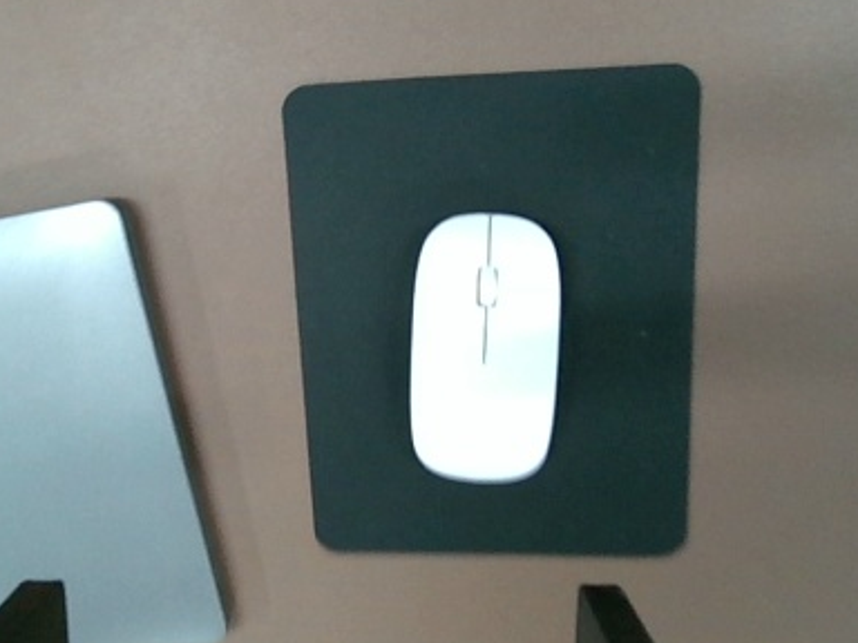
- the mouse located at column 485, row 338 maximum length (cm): 11.2
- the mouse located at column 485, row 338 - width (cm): 5.7
